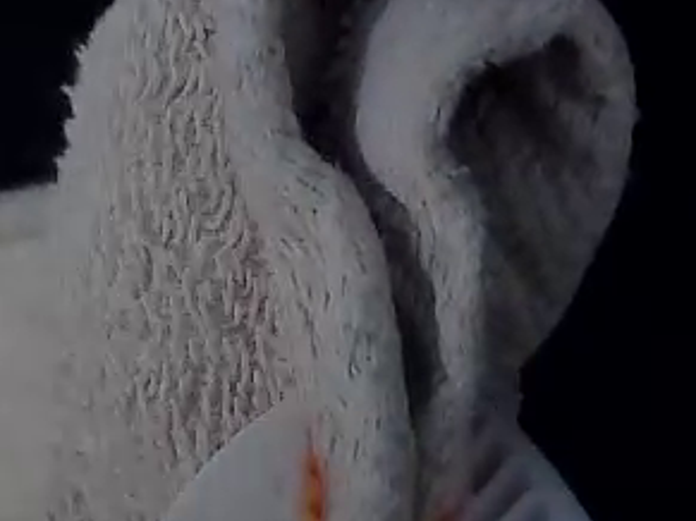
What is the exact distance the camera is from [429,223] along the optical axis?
5.27 inches

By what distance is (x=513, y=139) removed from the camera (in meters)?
0.14

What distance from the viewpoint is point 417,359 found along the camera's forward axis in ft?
0.44

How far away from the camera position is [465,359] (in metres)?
0.13

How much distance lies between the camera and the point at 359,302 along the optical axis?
131 millimetres

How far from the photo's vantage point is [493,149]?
0.471 ft

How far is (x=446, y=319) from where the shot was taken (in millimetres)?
132

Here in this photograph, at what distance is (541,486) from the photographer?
12.7 centimetres

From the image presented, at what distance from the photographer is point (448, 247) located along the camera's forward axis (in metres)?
0.13
